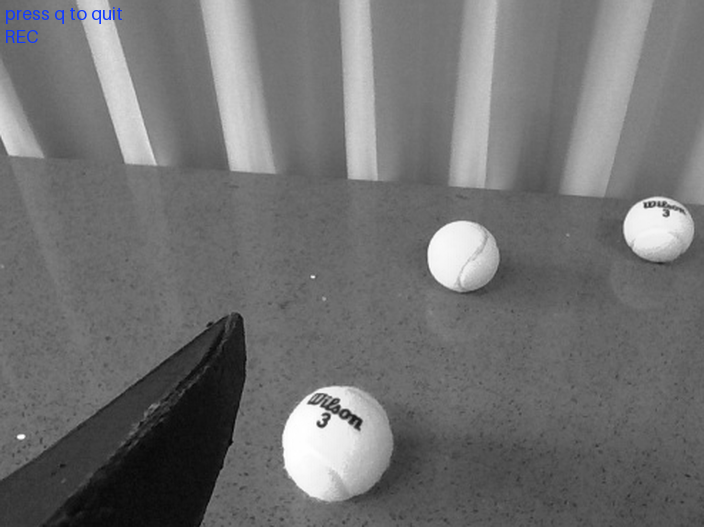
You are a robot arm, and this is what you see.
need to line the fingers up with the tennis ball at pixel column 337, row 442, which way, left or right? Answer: left
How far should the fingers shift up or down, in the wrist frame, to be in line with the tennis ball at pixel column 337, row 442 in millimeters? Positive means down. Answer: 207
